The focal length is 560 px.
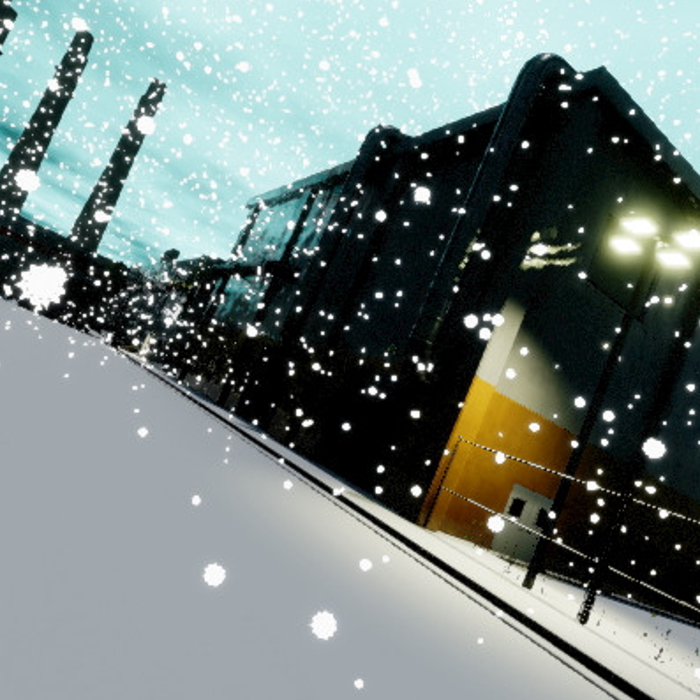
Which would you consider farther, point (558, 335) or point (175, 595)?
point (558, 335)

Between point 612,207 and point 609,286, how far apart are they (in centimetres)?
287

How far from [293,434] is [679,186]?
18423mm

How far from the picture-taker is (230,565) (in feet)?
23.4

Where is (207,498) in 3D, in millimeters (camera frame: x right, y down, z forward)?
(-2653, 2740, 10244)

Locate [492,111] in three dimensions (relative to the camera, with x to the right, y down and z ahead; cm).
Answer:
(553, -930, 2255)

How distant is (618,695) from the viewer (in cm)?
881

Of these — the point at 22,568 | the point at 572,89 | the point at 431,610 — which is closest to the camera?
the point at 22,568

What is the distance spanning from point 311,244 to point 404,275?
1110 cm

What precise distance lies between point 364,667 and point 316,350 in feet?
70.1

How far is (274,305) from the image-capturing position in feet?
114

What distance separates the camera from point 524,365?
1961 cm

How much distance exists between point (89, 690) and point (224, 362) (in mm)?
34660

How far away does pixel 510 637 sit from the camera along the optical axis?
980 cm

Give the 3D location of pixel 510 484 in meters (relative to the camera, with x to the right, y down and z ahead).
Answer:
(5.55, 4.69, 19.88)

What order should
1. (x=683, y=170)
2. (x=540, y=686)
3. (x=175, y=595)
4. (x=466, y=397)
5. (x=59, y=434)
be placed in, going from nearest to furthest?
(x=175, y=595) < (x=540, y=686) < (x=59, y=434) < (x=466, y=397) < (x=683, y=170)

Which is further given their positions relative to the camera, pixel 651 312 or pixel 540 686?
pixel 651 312

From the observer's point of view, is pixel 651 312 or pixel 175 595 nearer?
pixel 175 595

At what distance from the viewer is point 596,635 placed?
1200 cm

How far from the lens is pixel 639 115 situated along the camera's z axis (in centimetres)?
1972

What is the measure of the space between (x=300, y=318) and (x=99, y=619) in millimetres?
23007

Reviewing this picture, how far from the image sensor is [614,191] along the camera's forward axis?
21.0 metres

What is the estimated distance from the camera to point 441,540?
16436mm
